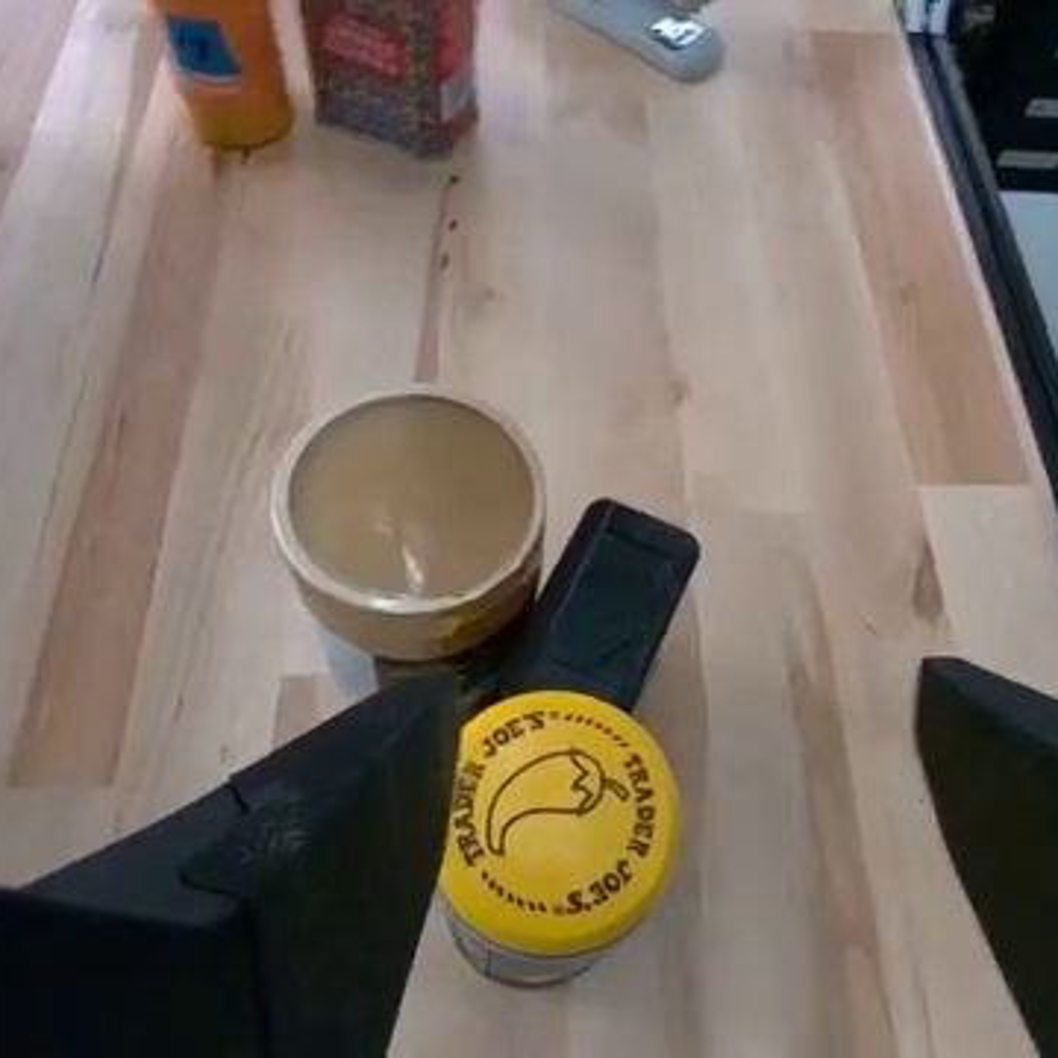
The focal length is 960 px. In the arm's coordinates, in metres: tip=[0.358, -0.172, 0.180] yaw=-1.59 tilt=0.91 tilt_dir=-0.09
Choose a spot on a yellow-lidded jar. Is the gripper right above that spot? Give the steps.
Yellow-lidded jar: pixel (556, 830)
Going straight down, the gripper lands at: (618, 860)
Error right in the picture ≈ -0.012 m
Error up in the picture ≈ 0.006 m
Picture right, in the arm's axes = (cos(yaw), sin(yaw)) = (cos(-1.59), sin(-1.59)) = (-0.019, -1.000)
Picture up, in the arm's axes = (-sin(yaw), cos(yaw)) = (1.000, -0.019)
Move = error right × picture right + error up × picture up = -0.012 × (-0.019, -1.000) + 0.006 × (1.000, -0.019) = (0.006, 0.012) m
Target = tip + move = (0.358, -0.172) + (0.006, 0.012) = (0.364, -0.160) m
Length of the move = √(0.006² + 0.012²) = 0.013 m
Lined up (within 0.02 m)? 0.013 < 0.02, so yes
